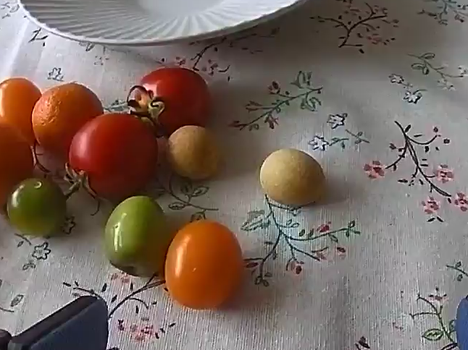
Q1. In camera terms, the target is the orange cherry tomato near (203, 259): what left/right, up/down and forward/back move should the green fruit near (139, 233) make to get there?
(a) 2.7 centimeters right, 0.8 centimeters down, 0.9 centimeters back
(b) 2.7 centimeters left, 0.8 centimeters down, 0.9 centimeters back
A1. a

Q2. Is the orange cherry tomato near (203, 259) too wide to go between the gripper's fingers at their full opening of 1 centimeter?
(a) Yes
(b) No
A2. a

